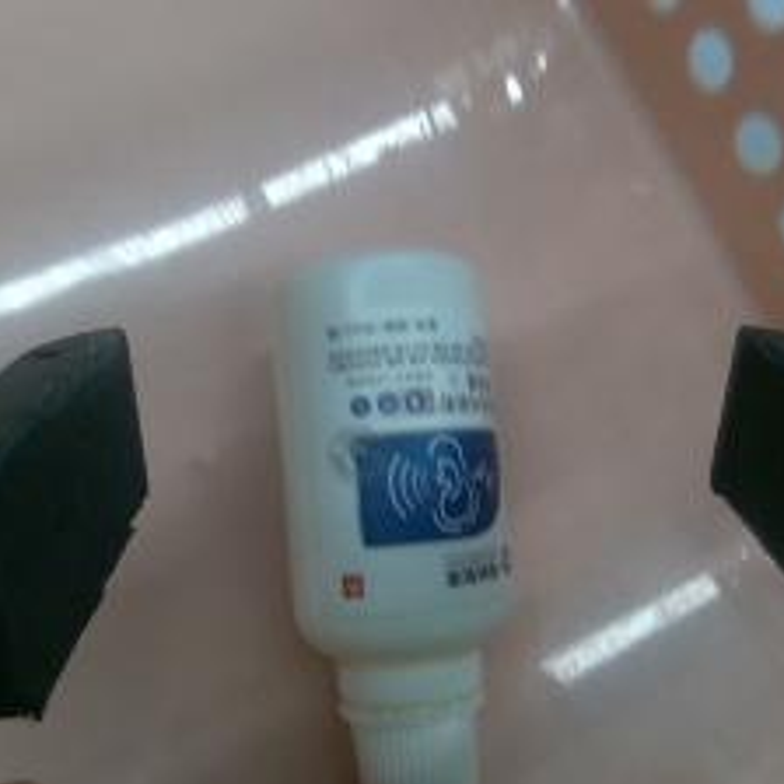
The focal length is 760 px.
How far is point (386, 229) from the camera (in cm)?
13.0
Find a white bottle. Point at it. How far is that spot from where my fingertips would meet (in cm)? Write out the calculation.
Where the fingertips would meet: pixel (426, 387), depth ≈ 10.8 cm
White bottle: pixel (383, 358), depth ≈ 9.7 cm
Forward = object depth - fingertip depth = 9.7 - 10.8 = -1.1 cm
Right of the fingertips ≈ -0.6 cm
Down from the fingertips ≈ -0.3 cm
Total distance = √(forward² + right² + down²) = √((-1.1)² + (-0.6)² + (-0.3)²) = 1.3 cm
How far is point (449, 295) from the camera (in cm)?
10.0
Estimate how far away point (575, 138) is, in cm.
13.5
